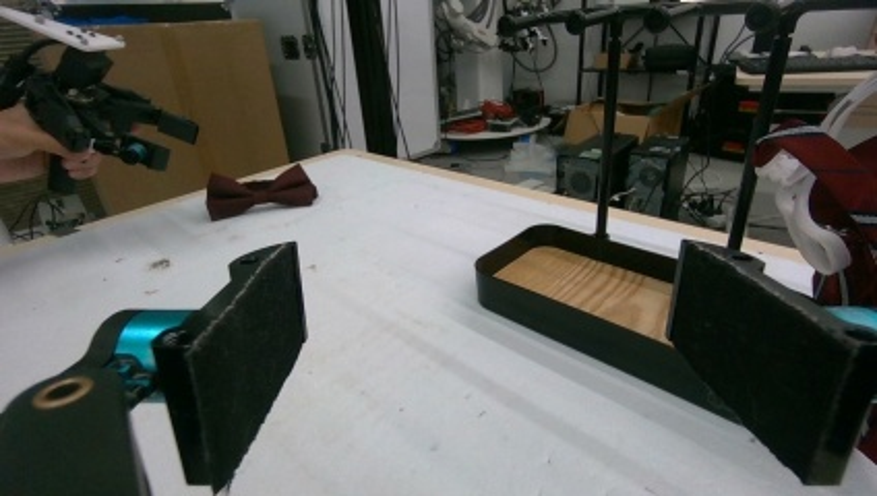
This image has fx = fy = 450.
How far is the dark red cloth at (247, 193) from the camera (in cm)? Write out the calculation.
True span: about 12.1 cm
Edge pixels: (208, 198), (313, 185)
Apparent span = sqrt((313 - 208)^2 + (198 - 185)^2) = 106 px
Distance = focal length * true span / apparent span = 450 * 12.1 / 106 = 51.4 cm
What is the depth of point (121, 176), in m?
1.696
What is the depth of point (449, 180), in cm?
58.3
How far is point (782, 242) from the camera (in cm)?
155.1
